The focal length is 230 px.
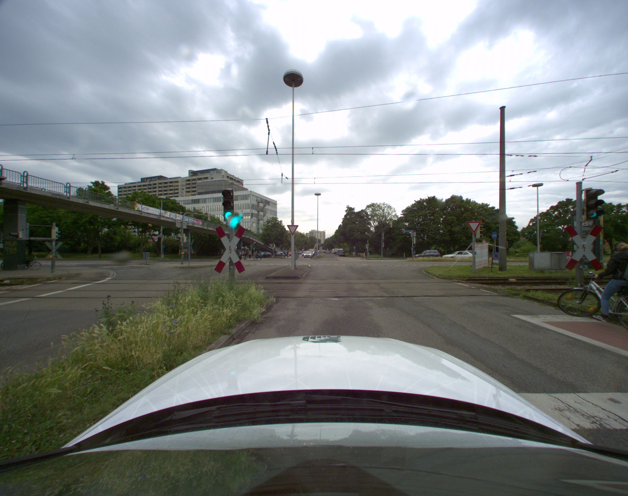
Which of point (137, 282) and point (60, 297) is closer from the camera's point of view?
point (60, 297)

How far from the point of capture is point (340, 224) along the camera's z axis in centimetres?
7022

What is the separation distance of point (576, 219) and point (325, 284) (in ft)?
67.0

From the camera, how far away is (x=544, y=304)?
6.62 m

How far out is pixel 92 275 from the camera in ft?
50.8

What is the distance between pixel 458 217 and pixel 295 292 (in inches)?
2087

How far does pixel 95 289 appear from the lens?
32.4 feet

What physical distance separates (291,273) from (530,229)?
68333 mm

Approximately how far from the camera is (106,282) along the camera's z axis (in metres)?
12.0

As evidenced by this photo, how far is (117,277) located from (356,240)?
5879 centimetres

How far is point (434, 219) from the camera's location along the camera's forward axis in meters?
51.3

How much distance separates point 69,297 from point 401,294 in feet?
37.9

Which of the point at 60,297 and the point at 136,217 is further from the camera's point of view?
the point at 136,217

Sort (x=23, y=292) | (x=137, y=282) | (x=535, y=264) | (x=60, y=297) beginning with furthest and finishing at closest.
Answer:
1. (x=535, y=264)
2. (x=137, y=282)
3. (x=23, y=292)
4. (x=60, y=297)

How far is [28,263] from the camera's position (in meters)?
18.0

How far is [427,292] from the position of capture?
8.63 meters

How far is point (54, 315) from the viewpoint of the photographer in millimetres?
5535

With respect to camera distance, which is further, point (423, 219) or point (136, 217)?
point (423, 219)

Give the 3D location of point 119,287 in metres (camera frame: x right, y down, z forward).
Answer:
(-8.76, 1.78, 10.37)

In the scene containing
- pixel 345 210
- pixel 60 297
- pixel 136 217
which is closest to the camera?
pixel 60 297

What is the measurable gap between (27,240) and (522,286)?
28.5 m

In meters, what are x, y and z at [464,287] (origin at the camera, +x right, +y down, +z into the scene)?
(6.13, 1.70, 9.86)

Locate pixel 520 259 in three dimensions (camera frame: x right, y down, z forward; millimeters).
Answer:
(25653, 1577, 29841)
